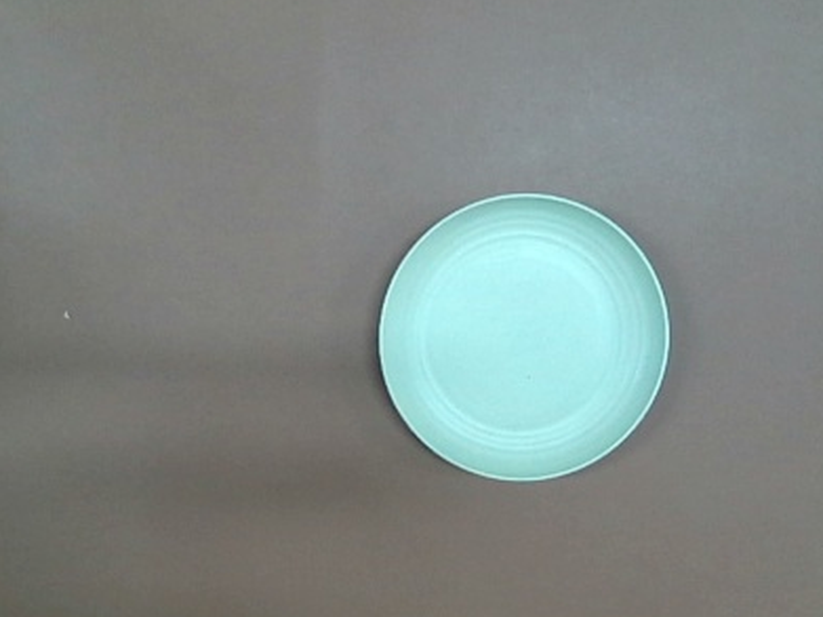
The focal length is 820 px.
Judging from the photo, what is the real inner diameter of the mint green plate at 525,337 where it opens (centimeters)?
roughly 20 centimetres

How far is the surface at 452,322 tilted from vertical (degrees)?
roughly 87 deg

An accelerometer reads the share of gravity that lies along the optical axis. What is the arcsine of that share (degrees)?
roughly 84 deg

